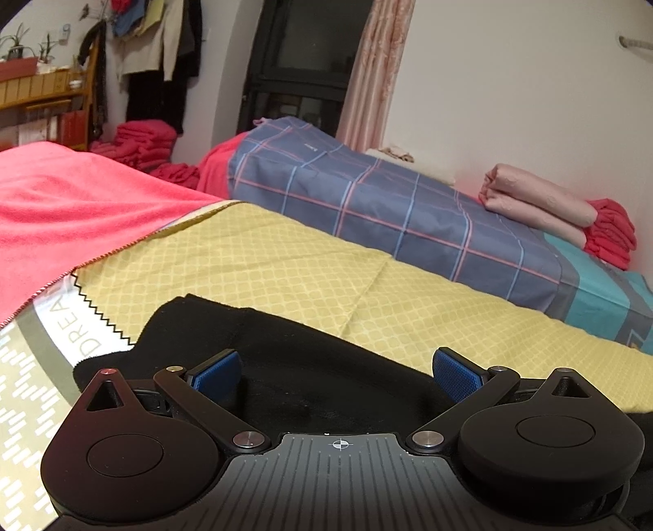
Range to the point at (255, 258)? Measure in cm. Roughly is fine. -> It's roughly 30 centimetres from the lens.
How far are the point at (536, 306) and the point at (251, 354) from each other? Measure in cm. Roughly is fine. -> approx 79 centimetres
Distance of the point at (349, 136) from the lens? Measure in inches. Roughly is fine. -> The camera is 54 inches from the point at (349, 136).
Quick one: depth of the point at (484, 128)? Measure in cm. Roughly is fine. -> Roughly 114 centimetres.
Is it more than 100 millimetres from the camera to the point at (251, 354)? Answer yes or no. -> Yes
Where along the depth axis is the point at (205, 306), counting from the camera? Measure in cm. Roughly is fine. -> The point at (205, 306) sits about 22 centimetres away.
